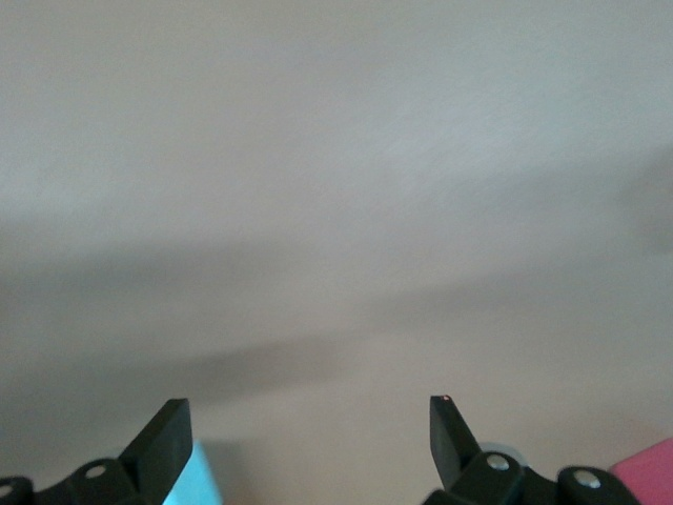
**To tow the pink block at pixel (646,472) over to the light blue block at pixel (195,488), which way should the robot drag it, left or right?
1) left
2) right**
1

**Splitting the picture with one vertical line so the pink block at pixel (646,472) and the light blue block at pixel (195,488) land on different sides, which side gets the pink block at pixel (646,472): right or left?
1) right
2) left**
1

